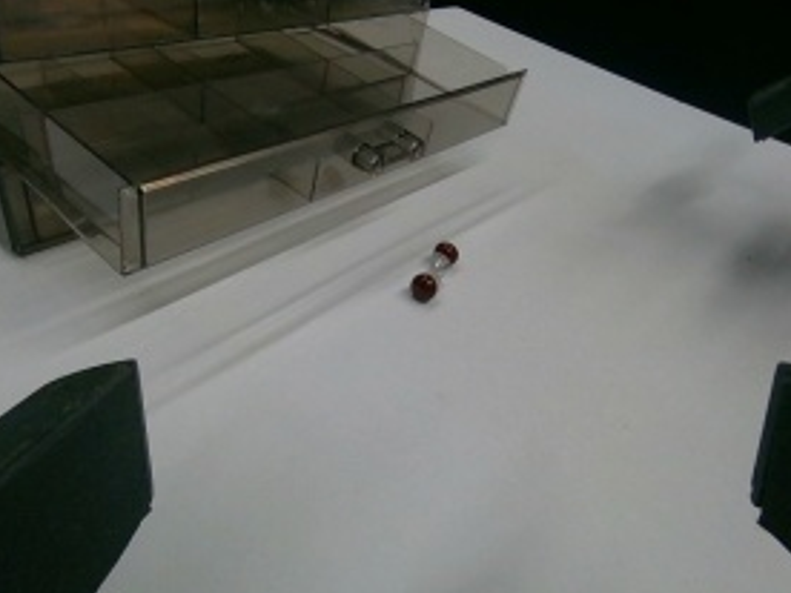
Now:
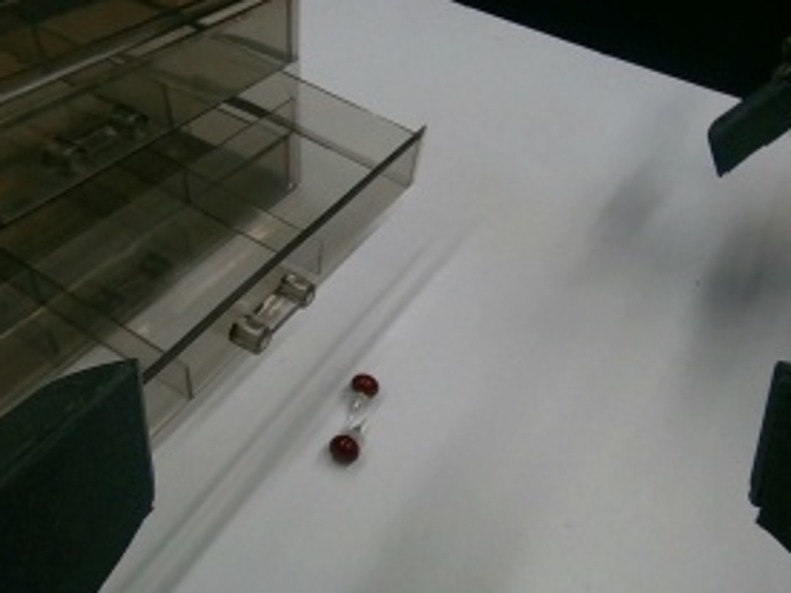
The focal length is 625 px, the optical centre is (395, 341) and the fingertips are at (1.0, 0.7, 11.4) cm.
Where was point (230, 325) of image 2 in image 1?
[351, 152]
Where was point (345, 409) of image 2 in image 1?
[427, 267]
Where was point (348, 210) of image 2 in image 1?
[456, 104]
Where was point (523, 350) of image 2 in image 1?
[582, 267]
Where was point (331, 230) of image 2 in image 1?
[440, 116]
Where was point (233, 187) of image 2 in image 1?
[354, 99]
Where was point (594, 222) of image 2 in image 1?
[644, 197]
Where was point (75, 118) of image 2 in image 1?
out of view
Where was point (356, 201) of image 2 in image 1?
[464, 102]
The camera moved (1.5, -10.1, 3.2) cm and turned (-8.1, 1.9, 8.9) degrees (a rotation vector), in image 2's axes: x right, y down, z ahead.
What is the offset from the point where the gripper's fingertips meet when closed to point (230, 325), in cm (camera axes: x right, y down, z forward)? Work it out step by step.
In image 1: (351, 152)
Lens distortion: small
Corrected for the turn = (351, 152) rotated by (8.1, -1.9, -8.9) degrees = (290, 62)
Disparity in y = 62 − 325 = -263 px
Pixels from centre = 62 − 341 = -279 px
Depth = (focal length × move down − pixels from centre × move ahead) / disparity = (625 × (-10.1) − (-279) × 3.2) / (-263) = (-6312.5 − (-892.8)) / (-263) = -5419.7 / (-263) = 20.6 cm
Right of the camera = (x − centre x) × depth / focal length = (230 − 395) × 20.6 / 625 = -5.4 cm
Down from the camera = (y − centre y) × depth / focal length = (325 − 341) × 20.6 / 625 = -0.5 cm
From the fingertips = (right, down, depth) − fingertips = (-5.4, -0.5, 20.6) − (1.0, 0.7, 11.4) = (-6.4, -1.2, 9.2) cm
Between the fingers? no
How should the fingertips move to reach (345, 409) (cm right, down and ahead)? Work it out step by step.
In image 1: (427, 267)
Lens distortion: small
Corrected for the turn = (427, 267) rotated by (8.1, -1.9, -8.9) degrees = (388, 173)
Disparity in y = 173 − 409 = -236 px
Pixels from centre = 173 − 341 = -168 px
Depth = (focal length × move down − pixels from centre × move ahead) / disparity = (625 × (-10.1) − (-168) × 3.2) / (-236) = (-6312.5 − (-537.6)) / (-236) = -5774.9 / (-236) = 24.5 cm
Right of the camera = (x − centre x) × depth / focal length = (345 − 395) × 24.5 / 625 = -2.0 cm
Down from the camera = (y − centre y) × depth / focal length = (409 − 341) × 24.5 / 625 = 2.7 cm
From the fingertips = (right, down, depth) − fingertips = (-2.0, 2.7, 24.5) − (1.0, 0.7, 11.4) = (-3.0, 2.0, 13.1) cm
Between the fingers? no
